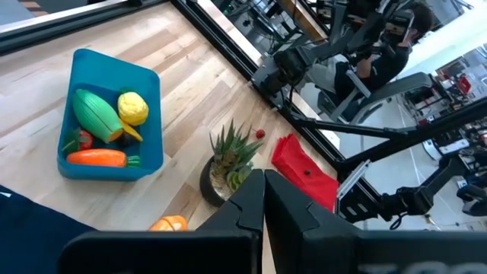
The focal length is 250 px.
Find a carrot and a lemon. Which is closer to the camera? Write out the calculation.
Carrot: at (97, 158), depth ≈ 33.0 cm
Lemon: at (132, 107), depth ≈ 38.9 cm
Depths: 33.0 < 38.9
Answer: carrot
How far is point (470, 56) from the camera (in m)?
3.801
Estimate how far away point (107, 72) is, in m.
0.401
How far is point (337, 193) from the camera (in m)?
0.746
